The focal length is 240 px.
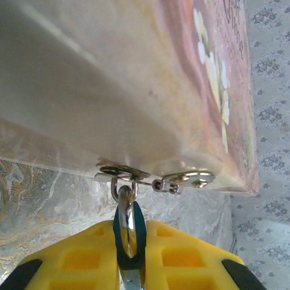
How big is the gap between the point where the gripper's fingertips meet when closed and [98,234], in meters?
0.020

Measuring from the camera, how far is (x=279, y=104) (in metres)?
0.580

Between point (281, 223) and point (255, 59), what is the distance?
41.0 cm

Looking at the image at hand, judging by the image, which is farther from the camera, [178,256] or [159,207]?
[159,207]

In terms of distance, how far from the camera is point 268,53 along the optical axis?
1.903 ft

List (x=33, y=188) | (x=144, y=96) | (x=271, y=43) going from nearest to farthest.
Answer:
(x=144, y=96), (x=33, y=188), (x=271, y=43)

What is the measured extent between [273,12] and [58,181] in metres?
0.651

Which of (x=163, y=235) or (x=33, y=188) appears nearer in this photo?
(x=163, y=235)

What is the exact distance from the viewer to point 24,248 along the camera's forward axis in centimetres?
10.2

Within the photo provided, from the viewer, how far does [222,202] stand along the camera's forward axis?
0.507m

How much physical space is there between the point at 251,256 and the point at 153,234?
0.684 metres

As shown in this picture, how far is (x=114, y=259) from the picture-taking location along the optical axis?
0.063m

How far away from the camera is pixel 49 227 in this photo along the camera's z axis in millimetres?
115

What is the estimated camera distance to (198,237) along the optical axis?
0.342m

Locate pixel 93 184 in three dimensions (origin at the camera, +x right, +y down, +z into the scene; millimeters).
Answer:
(-32, 25, 147)

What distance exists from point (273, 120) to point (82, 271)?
2.067 ft

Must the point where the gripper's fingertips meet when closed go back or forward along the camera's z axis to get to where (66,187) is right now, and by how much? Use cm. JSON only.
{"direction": "forward", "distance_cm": 3.4}

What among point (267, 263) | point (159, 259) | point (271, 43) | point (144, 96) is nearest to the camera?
point (144, 96)

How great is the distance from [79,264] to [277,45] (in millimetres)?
656

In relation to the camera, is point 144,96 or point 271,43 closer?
point 144,96

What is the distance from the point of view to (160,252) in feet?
0.221

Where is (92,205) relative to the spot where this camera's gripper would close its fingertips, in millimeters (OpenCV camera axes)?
(-28, 2, 52)

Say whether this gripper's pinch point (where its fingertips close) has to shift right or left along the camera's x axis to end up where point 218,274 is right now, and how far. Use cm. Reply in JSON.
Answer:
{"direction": "right", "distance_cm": 2.2}

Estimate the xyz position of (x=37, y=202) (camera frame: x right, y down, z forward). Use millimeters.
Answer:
(-51, 28, 110)

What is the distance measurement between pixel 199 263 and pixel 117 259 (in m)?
0.023

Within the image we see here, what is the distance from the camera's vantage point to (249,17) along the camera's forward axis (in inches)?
23.19

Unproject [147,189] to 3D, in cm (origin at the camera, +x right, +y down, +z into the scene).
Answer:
(0.2, 4.0, 21.0)
